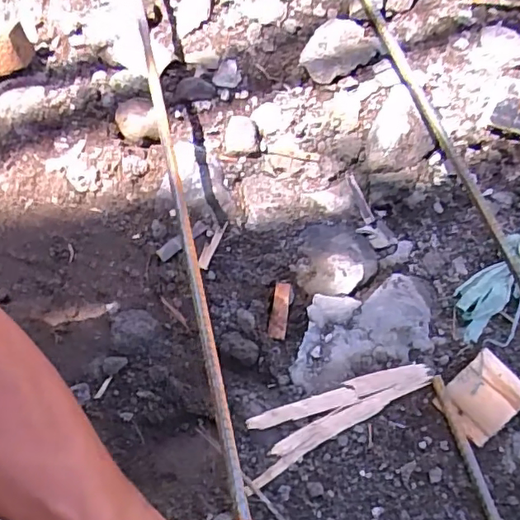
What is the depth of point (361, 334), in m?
0.516
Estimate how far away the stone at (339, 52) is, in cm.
63.6
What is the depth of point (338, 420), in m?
0.491
